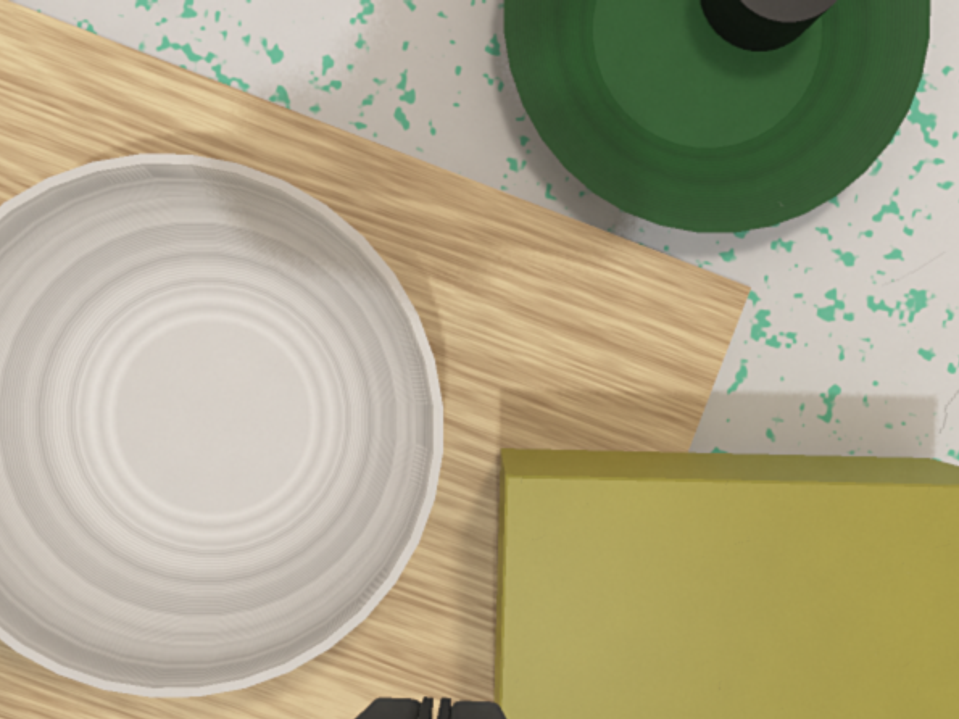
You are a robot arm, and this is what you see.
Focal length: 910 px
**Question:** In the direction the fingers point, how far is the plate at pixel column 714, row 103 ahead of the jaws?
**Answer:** The approach depth from the fingertips to the plate at pixel column 714, row 103 is about 222 mm.

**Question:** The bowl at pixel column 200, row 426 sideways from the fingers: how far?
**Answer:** Measured sideways from the fingers, the position of the bowl at pixel column 200, row 426 is 105 mm left.

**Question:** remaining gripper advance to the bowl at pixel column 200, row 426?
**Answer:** Measured along the approach axis, the fingertips are short of the bowl at pixel column 200, row 426 by 211 mm.

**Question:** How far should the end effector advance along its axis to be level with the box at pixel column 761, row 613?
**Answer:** The gripper's remaining advance to be level with the box at pixel column 761, row 613 is 152 mm.

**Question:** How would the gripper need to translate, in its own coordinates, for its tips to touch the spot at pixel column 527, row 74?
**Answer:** Relative to the jaws and in their own frame, the spot at pixel column 527, row 74 is 15 mm right, 141 mm up and 205 mm forward.

